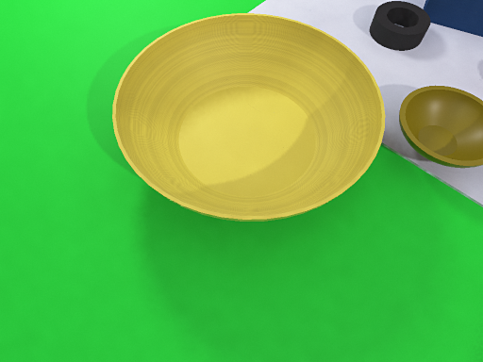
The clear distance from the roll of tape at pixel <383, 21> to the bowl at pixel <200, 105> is 9.3 centimeters.
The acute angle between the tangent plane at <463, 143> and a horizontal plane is 35°.
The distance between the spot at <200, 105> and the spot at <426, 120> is 19.9 centimeters.
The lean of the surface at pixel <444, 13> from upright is 0°.
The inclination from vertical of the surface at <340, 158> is 44°.
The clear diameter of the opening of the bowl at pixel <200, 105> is 19.0 centimeters.
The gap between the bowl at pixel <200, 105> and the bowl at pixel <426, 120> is 3.1 centimeters.
